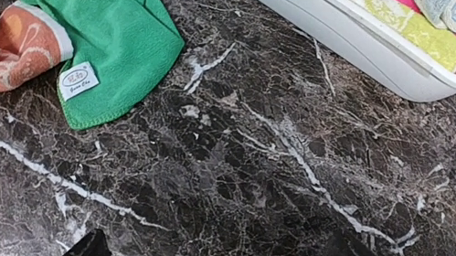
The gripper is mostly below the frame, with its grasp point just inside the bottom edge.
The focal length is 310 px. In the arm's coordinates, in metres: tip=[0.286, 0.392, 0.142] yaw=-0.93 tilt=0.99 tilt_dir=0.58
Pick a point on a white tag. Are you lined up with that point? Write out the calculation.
White tag: pixel (78, 79)
Where the gripper would land if it went straight down: (205, 254)
Error right in the image ≈ -0.114 m
Error up in the image ≈ 0.137 m
Image right, in the arm's axes = (cos(yaw), sin(yaw)) = (cos(-0.93), sin(-0.93)) = (0.598, -0.802)
Image up, in the arm's axes = (-sin(yaw), cos(yaw)) = (0.802, 0.598)
Move = error right × image right + error up × image up = -0.114 × (0.598, -0.802) + 0.137 × (0.802, 0.598) = (0.042, 0.173) m
Goal = tip + move = (0.286, 0.392) + (0.042, 0.173) = (0.328, 0.565) m
Length of the move = √(0.042² + 0.173²) = 0.178 m
Lined up (within 0.02 m)? 0.178 ≥ 0.02, so no
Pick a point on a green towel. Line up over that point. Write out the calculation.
Green towel: pixel (117, 22)
Where the gripper would land if it went straight down: (205, 254)
Error right in the image ≈ -0.086 m
Error up in the image ≈ 0.195 m
Image right, in the arm's axes = (cos(yaw), sin(yaw)) = (cos(-0.93), sin(-0.93)) = (0.598, -0.802)
Image up, in the arm's axes = (-sin(yaw), cos(yaw)) = (0.802, 0.598)
Move = error right × image right + error up × image up = -0.086 × (0.598, -0.802) + 0.195 × (0.802, 0.598) = (0.105, 0.186) m
Goal = tip + move = (0.286, 0.392) + (0.105, 0.186) = (0.391, 0.578) m
Length of the move = √(0.105² + 0.186²) = 0.214 m
Lined up to begin with (within 0.02 m)? 0.214 ≥ 0.02, so no
